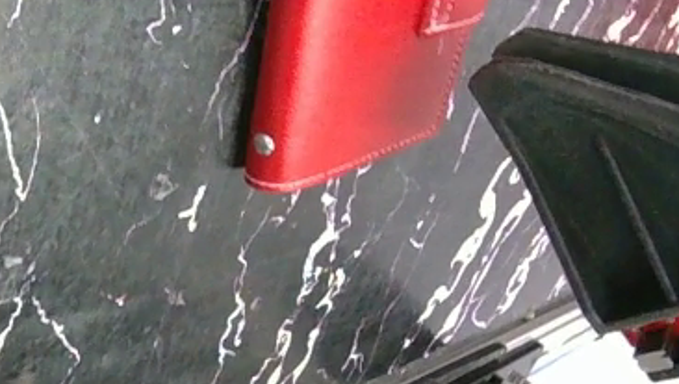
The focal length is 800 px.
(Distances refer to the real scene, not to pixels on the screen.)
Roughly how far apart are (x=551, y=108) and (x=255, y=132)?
0.08 metres

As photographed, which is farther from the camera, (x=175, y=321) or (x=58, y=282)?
(x=175, y=321)

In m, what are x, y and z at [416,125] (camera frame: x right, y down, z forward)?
(0.025, -0.021, 0.278)

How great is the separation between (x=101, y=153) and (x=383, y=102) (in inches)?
3.66

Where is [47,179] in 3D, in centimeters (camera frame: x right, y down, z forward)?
(-7.1, -0.3, 19.1)

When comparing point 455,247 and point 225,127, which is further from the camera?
point 455,247

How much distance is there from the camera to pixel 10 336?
0.21 metres

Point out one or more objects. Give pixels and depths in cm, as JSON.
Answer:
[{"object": "card holder", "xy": [375, 10], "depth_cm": 22.9}]

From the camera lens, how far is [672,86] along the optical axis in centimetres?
23.1

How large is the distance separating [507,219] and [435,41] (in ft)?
0.71

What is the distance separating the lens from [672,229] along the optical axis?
22.5cm

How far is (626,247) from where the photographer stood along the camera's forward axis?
234 millimetres

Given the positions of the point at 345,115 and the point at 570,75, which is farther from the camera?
the point at 345,115

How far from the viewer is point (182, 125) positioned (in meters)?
0.22

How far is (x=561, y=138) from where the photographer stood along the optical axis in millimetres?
230

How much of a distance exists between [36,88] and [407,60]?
0.12 metres

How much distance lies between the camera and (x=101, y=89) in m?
0.19

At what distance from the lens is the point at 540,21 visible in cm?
35.6
